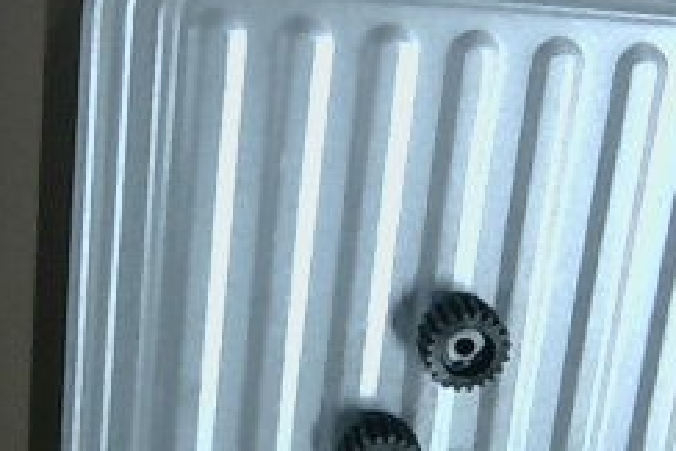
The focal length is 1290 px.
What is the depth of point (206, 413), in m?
0.321
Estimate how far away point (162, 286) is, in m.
0.310
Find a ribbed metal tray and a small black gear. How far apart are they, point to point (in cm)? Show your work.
Ribbed metal tray: pixel (652, 145), depth: about 30.7 cm
Small black gear: pixel (461, 338), depth: about 31.4 cm
Gap across the image: about 6.5 cm
Depth gap = 31.4 - 30.7 = 0.7 cm
Straight-line distance = sqrt(gap across the image^2 + depth gap^2) = sqrt(6.5^2 + 0.7^2) = 6.5 cm
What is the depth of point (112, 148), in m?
0.297
